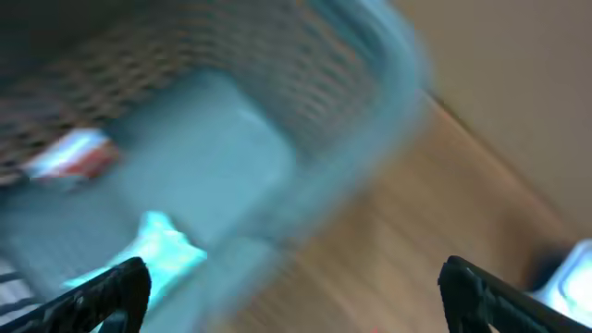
**Question:** remaining TCP advance to the small red-and-white pack at (68, 154)?
1. 255 mm
2. 67 mm
3. 497 mm
4. 131 mm
**Answer:** 1

**Question:** left or right to line up w/ the small red-and-white pack at (68, 154)?
1. right
2. left
**Answer:** 2

